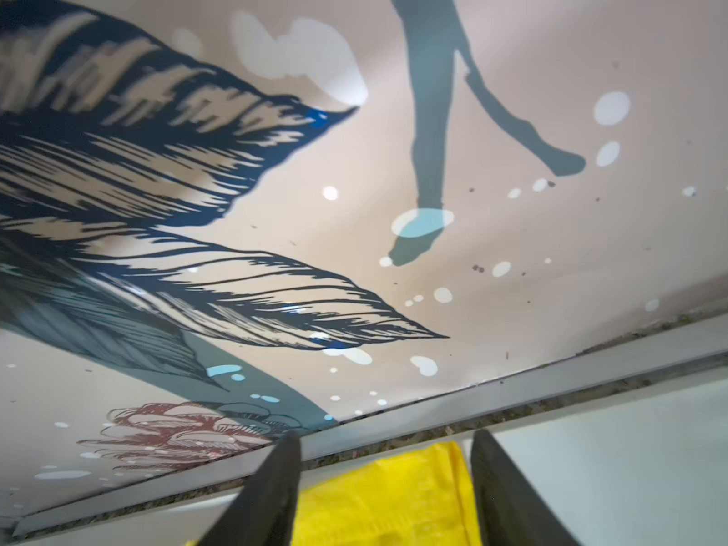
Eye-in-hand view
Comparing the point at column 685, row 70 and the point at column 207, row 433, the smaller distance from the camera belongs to the point at column 685, row 70.
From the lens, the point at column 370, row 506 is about 22cm away.
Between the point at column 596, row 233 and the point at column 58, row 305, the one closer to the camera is the point at column 596, row 233.
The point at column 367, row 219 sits 15cm from the camera.
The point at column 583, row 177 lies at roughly 13cm from the camera.
